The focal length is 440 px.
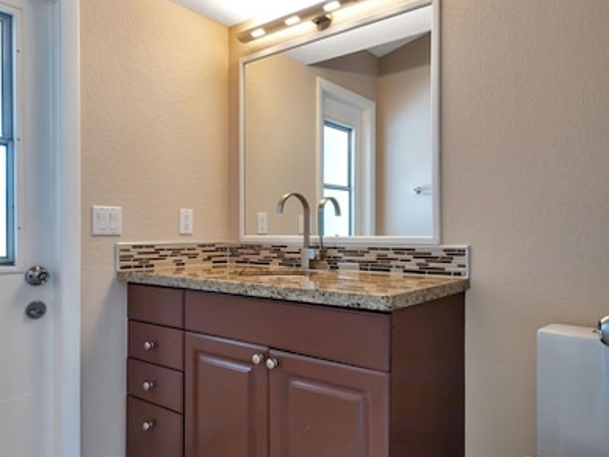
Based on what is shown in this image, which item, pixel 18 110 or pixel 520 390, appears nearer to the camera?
pixel 520 390

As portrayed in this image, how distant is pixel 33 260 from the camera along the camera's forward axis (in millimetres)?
1672

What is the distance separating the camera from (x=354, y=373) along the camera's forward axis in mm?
1123

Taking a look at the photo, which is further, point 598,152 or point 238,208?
point 238,208

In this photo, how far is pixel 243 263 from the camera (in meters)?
2.17

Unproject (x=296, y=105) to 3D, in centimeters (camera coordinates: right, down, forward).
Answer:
(-2, -56, 201)

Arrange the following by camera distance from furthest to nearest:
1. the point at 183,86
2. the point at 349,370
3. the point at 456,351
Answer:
1. the point at 183,86
2. the point at 456,351
3. the point at 349,370

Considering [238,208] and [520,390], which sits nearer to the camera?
[520,390]

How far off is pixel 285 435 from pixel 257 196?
1153 mm

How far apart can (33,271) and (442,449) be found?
1514 millimetres

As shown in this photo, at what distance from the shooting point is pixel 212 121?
217 centimetres

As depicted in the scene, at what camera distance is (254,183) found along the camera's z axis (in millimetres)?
2136

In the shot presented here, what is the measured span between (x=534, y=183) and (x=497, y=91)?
332 mm

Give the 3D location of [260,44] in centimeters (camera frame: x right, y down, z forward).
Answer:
(-20, -87, 213)

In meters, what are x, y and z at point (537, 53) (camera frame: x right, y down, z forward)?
(0.73, -0.55, 1.31)

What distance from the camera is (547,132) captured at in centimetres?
129

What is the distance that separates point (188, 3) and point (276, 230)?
1078 mm

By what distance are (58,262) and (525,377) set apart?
1669 mm

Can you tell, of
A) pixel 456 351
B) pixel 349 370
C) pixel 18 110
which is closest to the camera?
pixel 349 370

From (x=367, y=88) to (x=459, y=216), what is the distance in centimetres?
65

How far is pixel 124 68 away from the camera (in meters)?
1.86

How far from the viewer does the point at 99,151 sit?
1.78m

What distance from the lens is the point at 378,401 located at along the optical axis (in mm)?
1079
